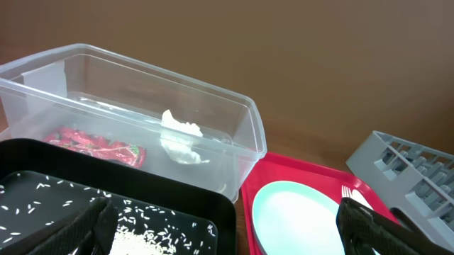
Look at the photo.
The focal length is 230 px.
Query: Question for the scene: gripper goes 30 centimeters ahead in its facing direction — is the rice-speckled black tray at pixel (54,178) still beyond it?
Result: no
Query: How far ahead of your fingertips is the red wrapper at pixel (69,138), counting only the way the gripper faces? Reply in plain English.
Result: Along the gripper's pointing direction, the red wrapper at pixel (69,138) lies ahead of the fingertips by 198 millimeters.
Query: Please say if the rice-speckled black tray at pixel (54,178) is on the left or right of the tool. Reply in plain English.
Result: Relative to the gripper, the rice-speckled black tray at pixel (54,178) is on the left.
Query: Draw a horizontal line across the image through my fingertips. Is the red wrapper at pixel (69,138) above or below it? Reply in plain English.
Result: The red wrapper at pixel (69,138) appears above the fingertips in the image.
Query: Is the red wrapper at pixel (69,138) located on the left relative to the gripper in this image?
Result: yes
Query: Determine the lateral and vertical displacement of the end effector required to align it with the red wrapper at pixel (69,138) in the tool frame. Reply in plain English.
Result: To line the gripper up with the red wrapper at pixel (69,138) in its own frame, it should move 212 millimeters left and 75 millimeters down.
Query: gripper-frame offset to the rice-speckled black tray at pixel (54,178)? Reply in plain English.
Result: The hand-frame displacement from the fingertips to the rice-speckled black tray at pixel (54,178) is 206 millimeters left, 101 millimeters down and 146 millimeters forward.
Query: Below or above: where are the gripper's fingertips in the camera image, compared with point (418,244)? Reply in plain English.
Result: The gripper's fingertips appear above point (418,244) in the camera image.
